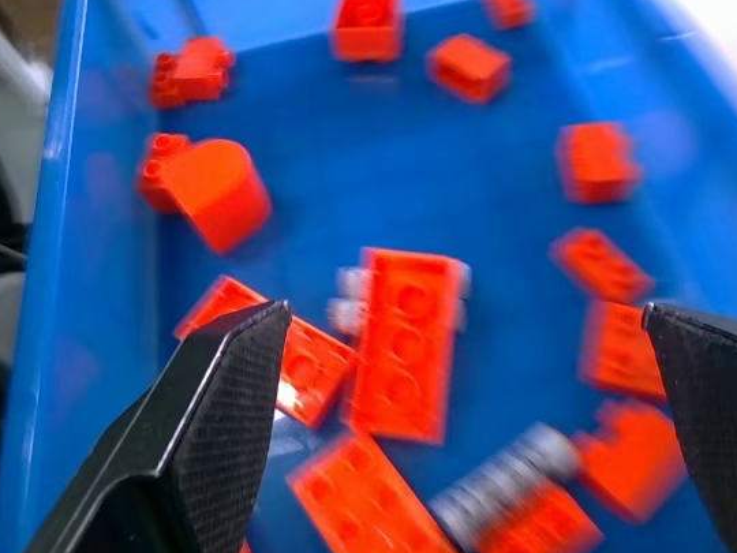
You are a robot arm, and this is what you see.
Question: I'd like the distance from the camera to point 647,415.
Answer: Its depth is about 168 mm.

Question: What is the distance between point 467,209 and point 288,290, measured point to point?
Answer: About 80 mm.

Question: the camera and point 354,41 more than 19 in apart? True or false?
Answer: false

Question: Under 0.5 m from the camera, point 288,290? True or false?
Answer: true

